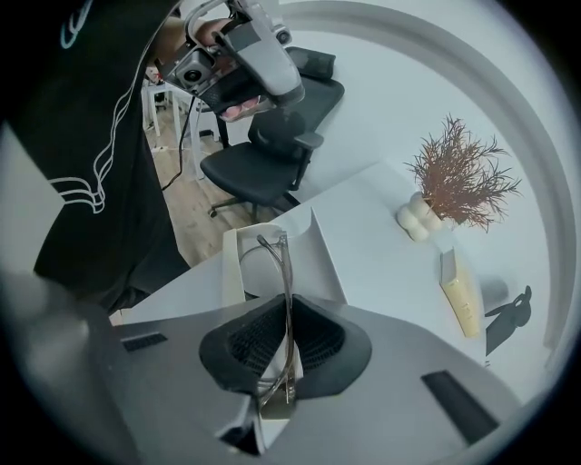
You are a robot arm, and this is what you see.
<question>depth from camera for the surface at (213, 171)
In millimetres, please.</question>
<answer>618 millimetres.</answer>
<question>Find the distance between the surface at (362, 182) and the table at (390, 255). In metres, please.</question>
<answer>0.216 metres.</answer>
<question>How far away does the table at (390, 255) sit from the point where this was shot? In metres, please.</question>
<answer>0.203 metres.</answer>
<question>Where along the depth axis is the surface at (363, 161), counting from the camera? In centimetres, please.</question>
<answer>71.2 centimetres.</answer>
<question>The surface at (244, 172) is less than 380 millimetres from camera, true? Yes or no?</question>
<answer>No.</answer>
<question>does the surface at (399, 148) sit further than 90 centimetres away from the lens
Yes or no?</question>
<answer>No.</answer>
